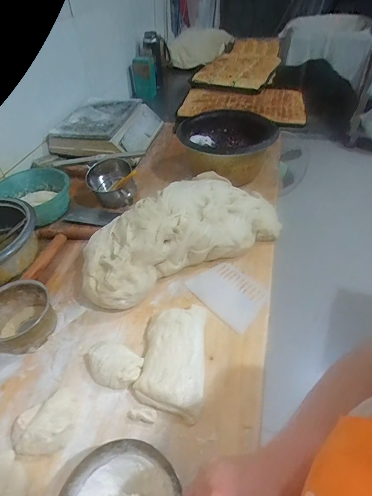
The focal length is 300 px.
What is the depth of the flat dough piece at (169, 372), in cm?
56.1
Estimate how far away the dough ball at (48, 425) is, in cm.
48.6
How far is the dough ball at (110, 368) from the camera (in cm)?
54.4
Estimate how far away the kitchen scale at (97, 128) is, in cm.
105.0
